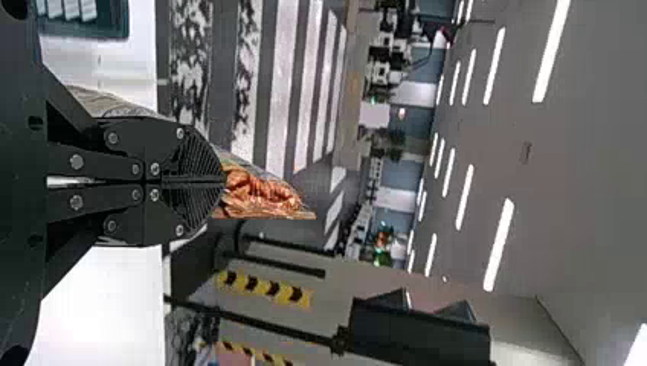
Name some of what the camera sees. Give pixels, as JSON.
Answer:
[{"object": "bag", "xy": [260, 195]}]

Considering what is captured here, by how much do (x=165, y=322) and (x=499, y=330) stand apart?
2.345 meters

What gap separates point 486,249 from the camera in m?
4.508

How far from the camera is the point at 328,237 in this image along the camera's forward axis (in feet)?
26.186

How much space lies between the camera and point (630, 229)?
198.6 cm

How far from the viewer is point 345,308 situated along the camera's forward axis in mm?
2578

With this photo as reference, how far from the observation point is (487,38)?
6.628 m

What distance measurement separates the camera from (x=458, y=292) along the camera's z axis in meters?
2.916

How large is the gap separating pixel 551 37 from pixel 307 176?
3.424 m

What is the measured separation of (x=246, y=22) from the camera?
250.4 cm

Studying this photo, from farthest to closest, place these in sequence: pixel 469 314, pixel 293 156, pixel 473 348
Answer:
pixel 293 156, pixel 469 314, pixel 473 348

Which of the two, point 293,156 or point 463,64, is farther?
point 463,64

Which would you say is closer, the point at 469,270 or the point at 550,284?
the point at 550,284

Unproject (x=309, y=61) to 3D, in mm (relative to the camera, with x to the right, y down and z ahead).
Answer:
(-184, -1507, 4153)

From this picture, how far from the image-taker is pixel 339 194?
8471 mm

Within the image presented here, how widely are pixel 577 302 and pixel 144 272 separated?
2816mm

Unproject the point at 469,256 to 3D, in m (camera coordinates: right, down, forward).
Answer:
(2.327, 1.210, 5.275)

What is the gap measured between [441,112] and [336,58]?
7.617 metres
